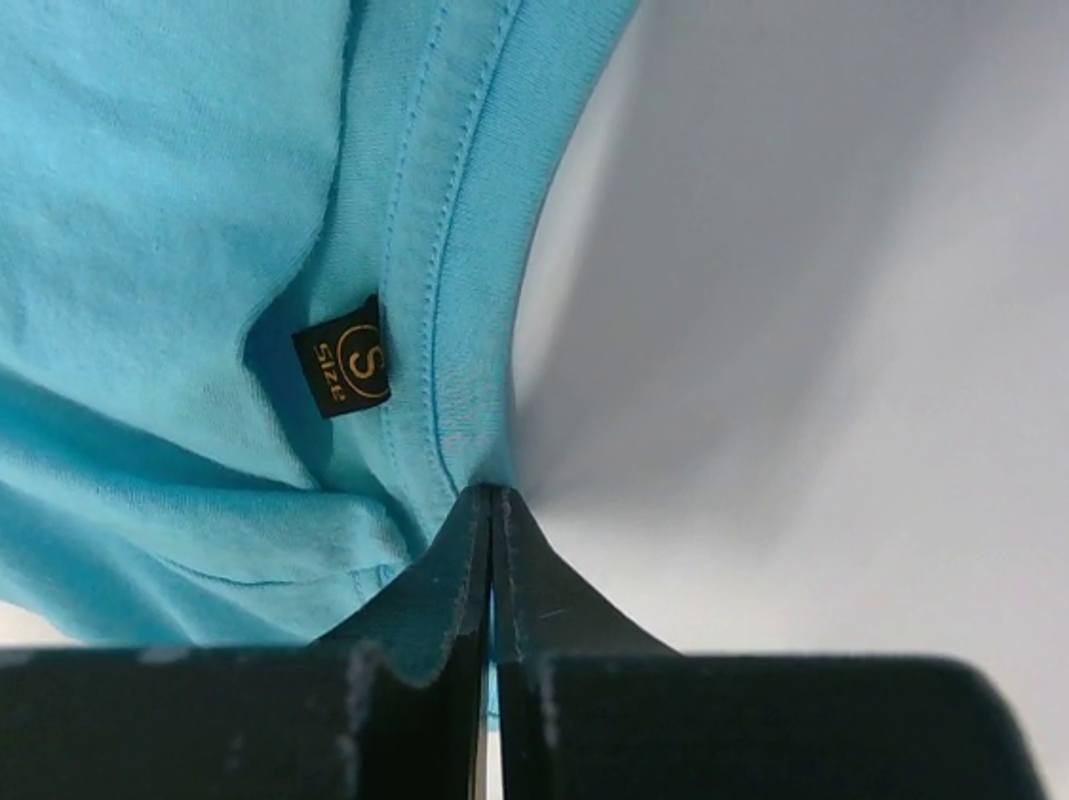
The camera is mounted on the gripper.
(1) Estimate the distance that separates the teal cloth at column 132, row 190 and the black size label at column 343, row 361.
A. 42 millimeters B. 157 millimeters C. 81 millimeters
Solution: A
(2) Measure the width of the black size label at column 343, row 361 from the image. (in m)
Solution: 0.014 meters
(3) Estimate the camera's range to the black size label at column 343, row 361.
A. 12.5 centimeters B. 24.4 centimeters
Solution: A
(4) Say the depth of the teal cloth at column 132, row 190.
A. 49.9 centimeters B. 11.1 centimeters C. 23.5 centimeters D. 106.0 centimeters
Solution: B
